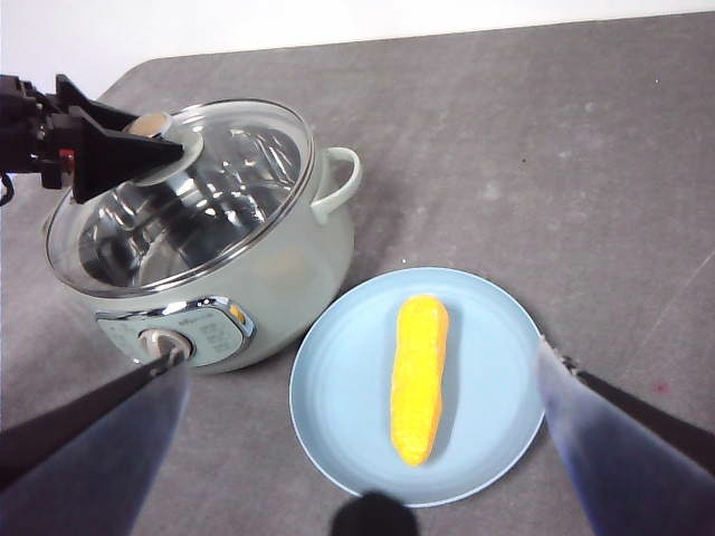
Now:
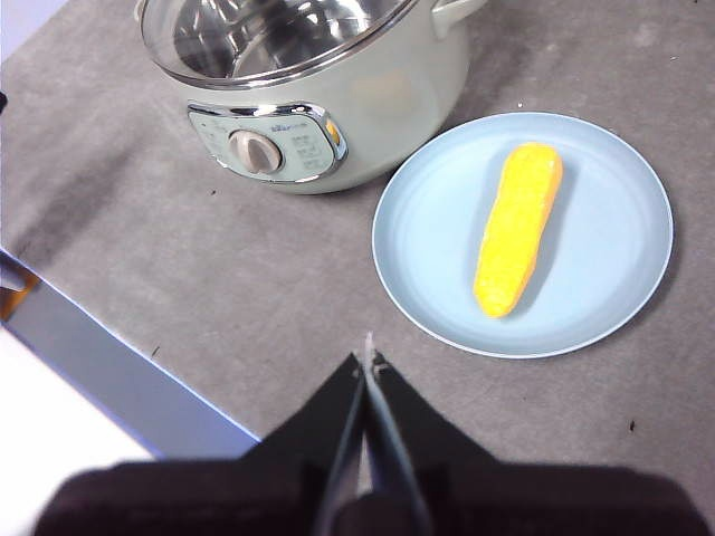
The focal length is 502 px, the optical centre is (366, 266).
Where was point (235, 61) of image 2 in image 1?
[139, 263]
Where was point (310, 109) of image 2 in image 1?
[214, 301]
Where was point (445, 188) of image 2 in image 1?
[352, 344]
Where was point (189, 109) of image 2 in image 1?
[98, 317]
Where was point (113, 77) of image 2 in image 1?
[19, 285]
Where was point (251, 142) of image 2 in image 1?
[161, 338]
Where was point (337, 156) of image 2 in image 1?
[246, 334]
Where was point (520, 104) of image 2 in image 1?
[403, 260]
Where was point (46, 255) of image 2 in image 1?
out of view
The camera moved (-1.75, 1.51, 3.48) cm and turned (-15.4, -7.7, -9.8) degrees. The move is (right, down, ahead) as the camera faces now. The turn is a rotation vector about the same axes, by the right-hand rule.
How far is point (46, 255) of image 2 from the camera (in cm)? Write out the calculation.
In image 1: out of view, so can't triangulate
Depth by eye ≈ 49.6 cm
